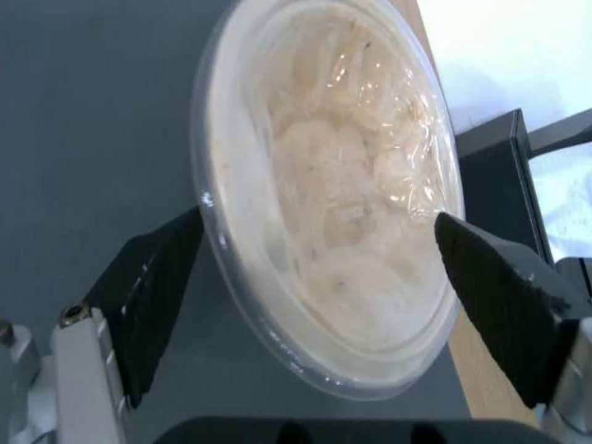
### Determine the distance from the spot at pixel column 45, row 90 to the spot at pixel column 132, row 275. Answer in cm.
approximately 7.7 centimetres

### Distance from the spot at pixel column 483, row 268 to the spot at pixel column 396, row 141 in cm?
approximately 12.3 centimetres

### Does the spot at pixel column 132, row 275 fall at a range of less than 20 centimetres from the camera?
yes

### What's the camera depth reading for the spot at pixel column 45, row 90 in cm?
approximately 11.3 centimetres

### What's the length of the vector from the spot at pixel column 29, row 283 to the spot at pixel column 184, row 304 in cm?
approximately 5.6 centimetres

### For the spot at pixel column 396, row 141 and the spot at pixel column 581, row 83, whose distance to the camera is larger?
the spot at pixel column 581, row 83

